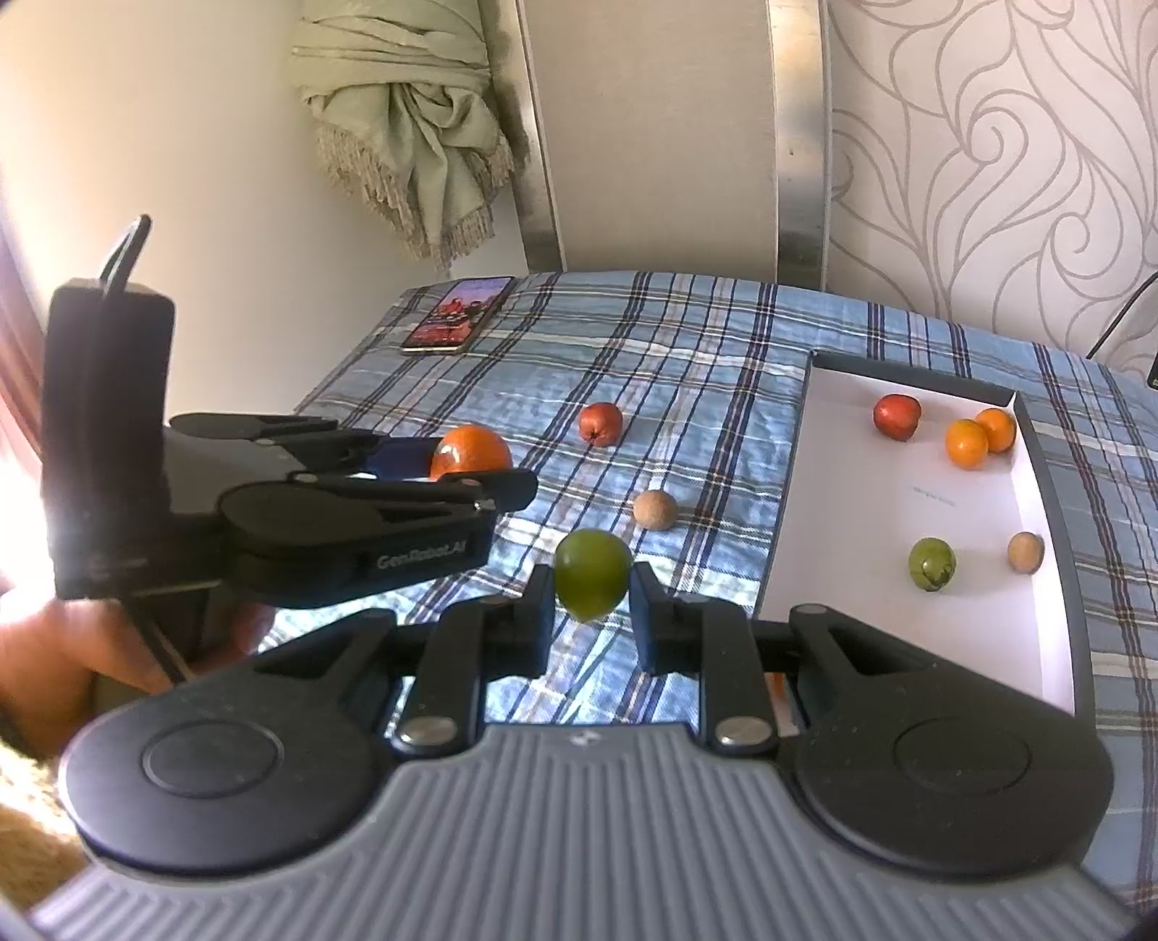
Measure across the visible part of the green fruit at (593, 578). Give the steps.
Real size ≈ 2.6 cm
Edge pixels: (593, 528), (593, 619)
Size in the image = 619 - 528 = 91 px
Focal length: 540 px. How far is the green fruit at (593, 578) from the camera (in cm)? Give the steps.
Depth = focal length * real size / size in the image = 540 * 2.6 / 91 = 15.4 cm
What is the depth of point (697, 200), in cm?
56.3
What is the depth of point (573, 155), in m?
0.589
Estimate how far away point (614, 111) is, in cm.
53.2
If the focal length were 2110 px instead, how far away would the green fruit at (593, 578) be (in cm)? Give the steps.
Depth = focal length * real size / size in the image = 2110 * 2.6 / 91 = 60.3 cm
